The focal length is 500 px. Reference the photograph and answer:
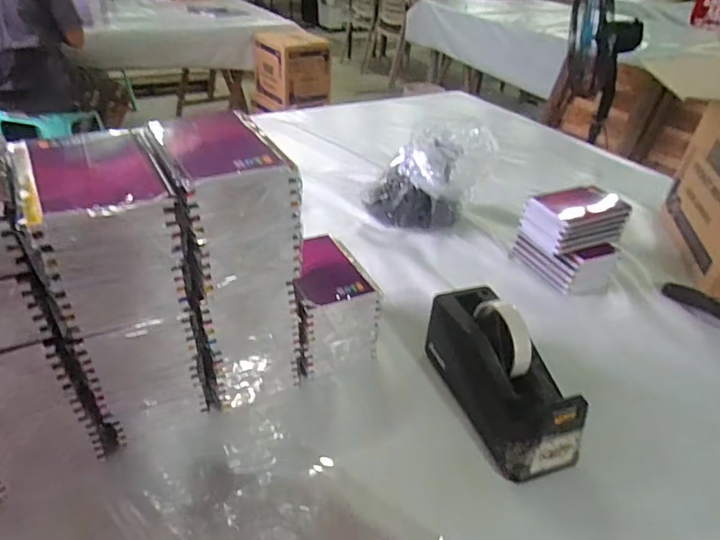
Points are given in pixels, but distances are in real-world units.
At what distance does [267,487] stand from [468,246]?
52.2cm

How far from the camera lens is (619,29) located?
5.694 feet

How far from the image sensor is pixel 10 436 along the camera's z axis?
0.41 meters

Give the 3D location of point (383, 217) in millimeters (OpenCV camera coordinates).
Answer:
(40, -90, 857)

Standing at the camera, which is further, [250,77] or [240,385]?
[250,77]

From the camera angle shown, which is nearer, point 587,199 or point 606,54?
point 587,199

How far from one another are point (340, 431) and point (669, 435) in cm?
38.0

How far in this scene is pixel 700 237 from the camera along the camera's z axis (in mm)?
791

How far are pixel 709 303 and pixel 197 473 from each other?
2.317 feet

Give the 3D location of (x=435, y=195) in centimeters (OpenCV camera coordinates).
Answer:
(12.2, -12.1, 81.5)

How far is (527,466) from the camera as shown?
47.0 centimetres

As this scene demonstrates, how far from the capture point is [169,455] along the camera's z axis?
1.613 feet

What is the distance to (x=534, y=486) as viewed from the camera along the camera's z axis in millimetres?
496

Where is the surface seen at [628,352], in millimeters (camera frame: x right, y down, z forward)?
(357, 109, 667)

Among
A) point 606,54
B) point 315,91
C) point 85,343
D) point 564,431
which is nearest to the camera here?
point 85,343

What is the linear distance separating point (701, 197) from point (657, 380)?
0.37 m

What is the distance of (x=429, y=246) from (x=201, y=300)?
19.10 inches

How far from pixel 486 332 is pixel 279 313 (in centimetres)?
21.8

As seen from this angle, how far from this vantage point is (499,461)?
1.634ft

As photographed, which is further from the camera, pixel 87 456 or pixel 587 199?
pixel 587 199

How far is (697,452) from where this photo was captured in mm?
553

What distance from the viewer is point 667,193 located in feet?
3.08

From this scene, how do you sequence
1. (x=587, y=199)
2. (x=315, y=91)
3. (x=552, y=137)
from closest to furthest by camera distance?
(x=587, y=199) < (x=552, y=137) < (x=315, y=91)
